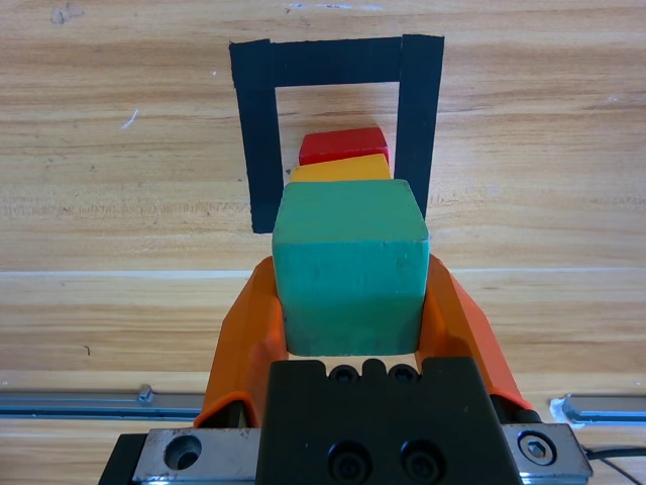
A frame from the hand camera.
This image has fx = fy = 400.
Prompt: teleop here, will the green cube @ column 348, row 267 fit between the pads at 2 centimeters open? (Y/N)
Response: N

